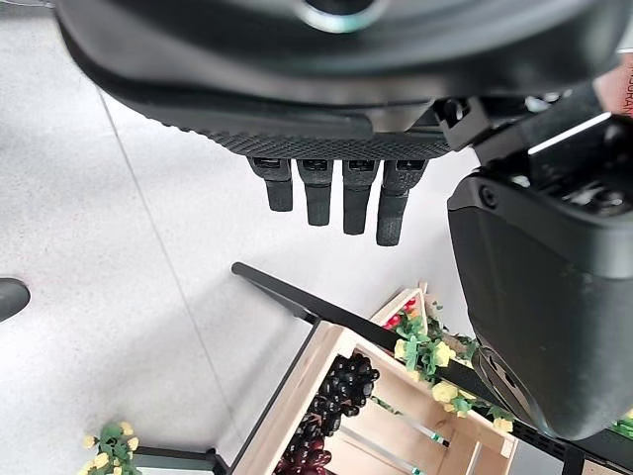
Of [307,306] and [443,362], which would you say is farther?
[307,306]

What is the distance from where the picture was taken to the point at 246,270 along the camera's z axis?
0.712m

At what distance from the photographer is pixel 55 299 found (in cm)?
49.7

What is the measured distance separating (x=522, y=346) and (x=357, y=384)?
453mm

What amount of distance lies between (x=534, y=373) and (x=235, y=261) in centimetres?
72.4

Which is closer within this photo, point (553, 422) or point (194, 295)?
point (553, 422)

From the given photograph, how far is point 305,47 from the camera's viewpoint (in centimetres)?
4.3

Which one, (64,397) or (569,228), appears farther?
(64,397)

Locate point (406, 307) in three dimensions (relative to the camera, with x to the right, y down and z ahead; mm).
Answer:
(347, 278, 1449)

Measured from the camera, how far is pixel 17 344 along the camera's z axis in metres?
0.469

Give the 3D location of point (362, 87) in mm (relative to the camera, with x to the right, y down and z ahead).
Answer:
(5, -26, 49)

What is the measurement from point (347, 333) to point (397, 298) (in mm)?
1042

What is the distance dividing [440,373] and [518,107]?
1.382 ft

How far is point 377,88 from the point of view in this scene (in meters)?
0.049

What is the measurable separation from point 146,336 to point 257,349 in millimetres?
303

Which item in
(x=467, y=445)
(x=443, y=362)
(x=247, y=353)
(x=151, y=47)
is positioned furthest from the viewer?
(x=247, y=353)

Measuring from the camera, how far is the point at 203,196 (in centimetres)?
64.1

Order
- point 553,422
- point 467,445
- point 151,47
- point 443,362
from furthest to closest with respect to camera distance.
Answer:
point 467,445
point 443,362
point 553,422
point 151,47

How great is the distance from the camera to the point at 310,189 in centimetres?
15.7

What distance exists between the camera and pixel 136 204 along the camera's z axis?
21.83 inches

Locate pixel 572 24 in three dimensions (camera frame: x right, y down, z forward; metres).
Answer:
(0.031, -0.030, 0.039)

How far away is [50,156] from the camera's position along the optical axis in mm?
458

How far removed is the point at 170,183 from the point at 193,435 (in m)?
0.607
